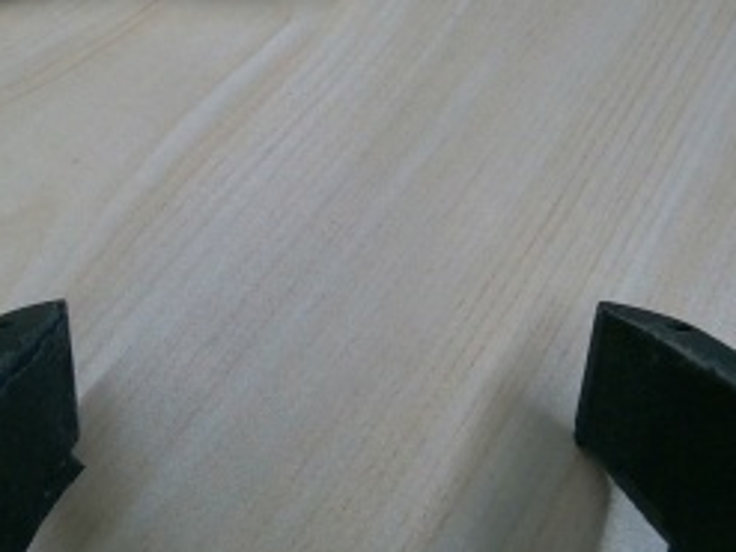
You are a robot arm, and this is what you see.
Give me the range from the camera to pixel column 558, row 493.
Options: 18.5 centimeters | 10.5 centimeters | 32.6 centimeters
Answer: 10.5 centimeters
Pixel column 84, row 493 vs pixel column 624, row 144: is the first one farther from the camera?
Options: No | Yes
Answer: No
Need depth of pixel column 722, row 192 from the camera.
Options: 9.7 centimeters | 6.7 centimeters | 14.0 centimeters
Answer: 14.0 centimeters
Depth order question: does pixel column 7, row 19 come after pixel column 236, row 341 going away from the camera?
Options: Yes | No
Answer: Yes
depth of pixel column 123, row 523
Options: 9.3 centimeters | 1.0 centimeters | 2.1 centimeters | 4.4 centimeters
Answer: 9.3 centimeters
Roughly how far is pixel column 558, row 493 from pixel column 236, row 341 in the actual scene?
Options: 5.7 centimeters | 8.6 centimeters | 12.8 centimeters
Answer: 5.7 centimeters
